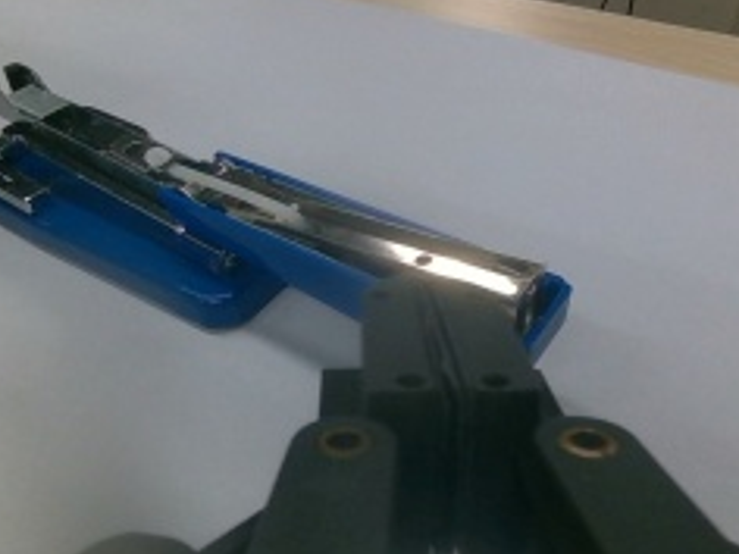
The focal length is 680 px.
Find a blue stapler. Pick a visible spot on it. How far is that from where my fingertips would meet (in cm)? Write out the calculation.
Where the fingertips would meet: at (415, 329), depth ≈ 11.2 cm
Blue stapler: at (205, 233), depth ≈ 19.3 cm
Ahead = object depth - fingertip depth = 19.3 - 11.2 = 8.1 cm
Right of the fingertips ≈ -5.3 cm
Down from the fingertips ≈ -2.3 cm
Straight-line distance = sqrt(ahead^2 + right^2 + down^2) = sqrt(8.1^2 + (-5.3)^2 + (-2.3)^2) = 9.9 cm
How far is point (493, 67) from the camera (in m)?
0.304
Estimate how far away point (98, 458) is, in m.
0.166
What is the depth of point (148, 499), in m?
0.158
